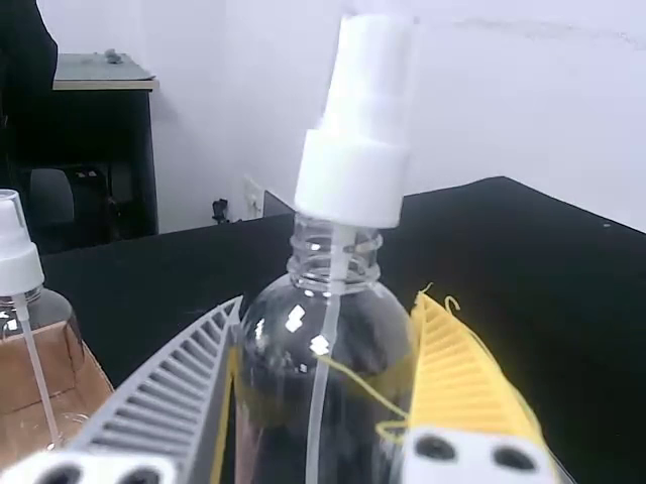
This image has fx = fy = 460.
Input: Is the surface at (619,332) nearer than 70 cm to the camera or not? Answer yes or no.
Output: Yes
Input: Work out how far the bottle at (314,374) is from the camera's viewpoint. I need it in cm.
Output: 9.8 cm
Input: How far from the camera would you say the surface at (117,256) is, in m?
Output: 0.504 m
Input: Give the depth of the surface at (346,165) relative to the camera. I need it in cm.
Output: 10.0 cm
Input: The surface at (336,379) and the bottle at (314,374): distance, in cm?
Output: 0.5 cm
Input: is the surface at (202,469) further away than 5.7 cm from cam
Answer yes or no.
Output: Yes
